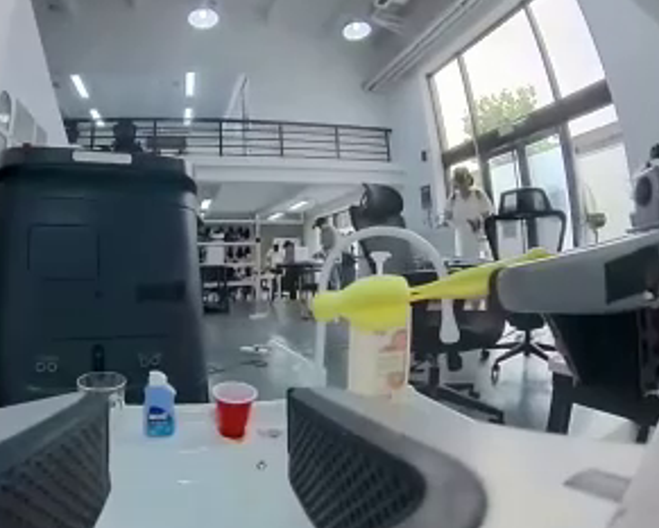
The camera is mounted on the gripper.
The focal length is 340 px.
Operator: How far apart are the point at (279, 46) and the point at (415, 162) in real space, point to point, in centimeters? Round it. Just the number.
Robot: 331
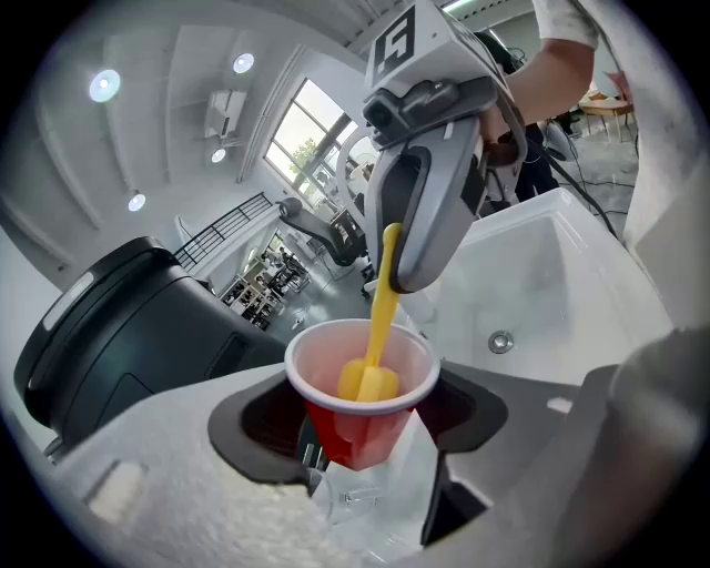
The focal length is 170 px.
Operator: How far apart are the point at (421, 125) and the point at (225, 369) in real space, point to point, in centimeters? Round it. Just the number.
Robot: 46
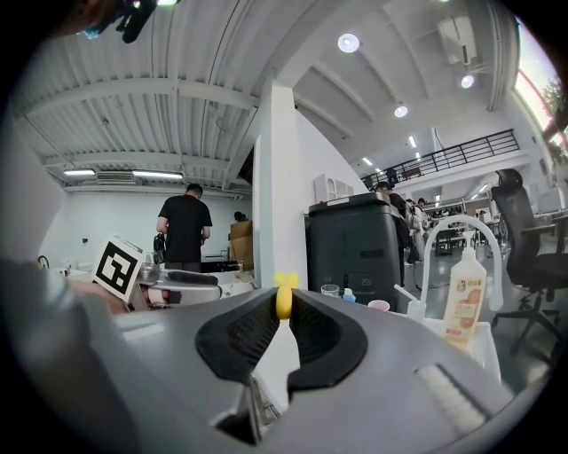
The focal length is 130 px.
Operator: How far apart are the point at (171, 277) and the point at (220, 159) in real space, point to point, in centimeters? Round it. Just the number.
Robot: 303
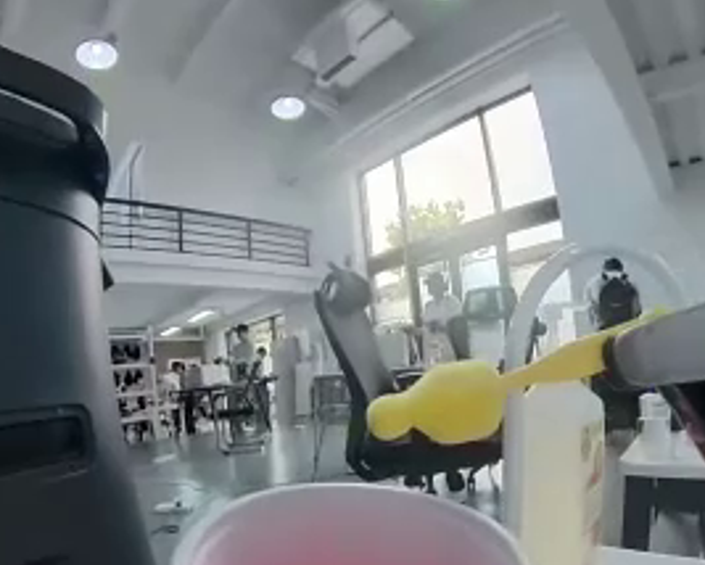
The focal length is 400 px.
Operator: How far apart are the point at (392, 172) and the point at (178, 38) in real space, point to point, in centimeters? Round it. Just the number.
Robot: 356
